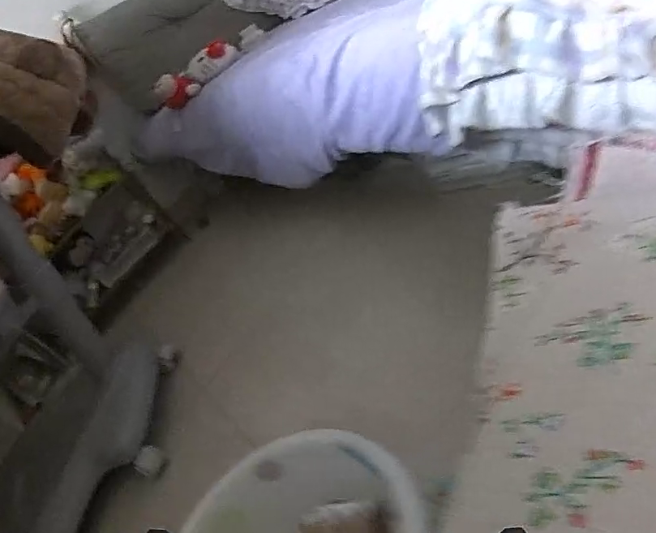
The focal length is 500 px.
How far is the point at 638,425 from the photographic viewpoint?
0.590ft

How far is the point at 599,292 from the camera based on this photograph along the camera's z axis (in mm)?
243

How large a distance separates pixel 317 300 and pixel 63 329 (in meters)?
0.53

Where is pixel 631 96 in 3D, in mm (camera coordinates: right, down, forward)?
(228, -150, 326)

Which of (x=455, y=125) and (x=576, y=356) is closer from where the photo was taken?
(x=576, y=356)

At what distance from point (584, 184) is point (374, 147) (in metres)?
0.49

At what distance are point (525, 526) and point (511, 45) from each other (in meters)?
0.35

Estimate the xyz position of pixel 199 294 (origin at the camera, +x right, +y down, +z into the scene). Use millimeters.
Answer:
(-334, 66, 1286)

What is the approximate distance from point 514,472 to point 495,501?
0.64 inches

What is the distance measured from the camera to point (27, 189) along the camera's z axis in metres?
1.34

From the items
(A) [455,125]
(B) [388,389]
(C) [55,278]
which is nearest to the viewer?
(A) [455,125]

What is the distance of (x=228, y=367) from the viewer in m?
0.97

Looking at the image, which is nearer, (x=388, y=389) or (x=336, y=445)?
(x=336, y=445)

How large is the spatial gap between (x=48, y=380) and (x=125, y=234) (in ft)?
1.77

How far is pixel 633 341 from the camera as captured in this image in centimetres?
21.1

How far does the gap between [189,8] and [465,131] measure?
1379 millimetres

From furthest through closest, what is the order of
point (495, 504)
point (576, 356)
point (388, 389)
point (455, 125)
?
point (388, 389) → point (455, 125) → point (576, 356) → point (495, 504)

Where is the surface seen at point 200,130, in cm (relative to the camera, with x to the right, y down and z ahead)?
(-31.2, -35.5, 120.5)

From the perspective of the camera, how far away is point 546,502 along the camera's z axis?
178 mm

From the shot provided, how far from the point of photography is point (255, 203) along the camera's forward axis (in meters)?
1.53

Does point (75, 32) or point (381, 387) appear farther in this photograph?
point (75, 32)

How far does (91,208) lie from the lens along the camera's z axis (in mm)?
1469

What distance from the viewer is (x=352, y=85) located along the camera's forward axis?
0.71 m
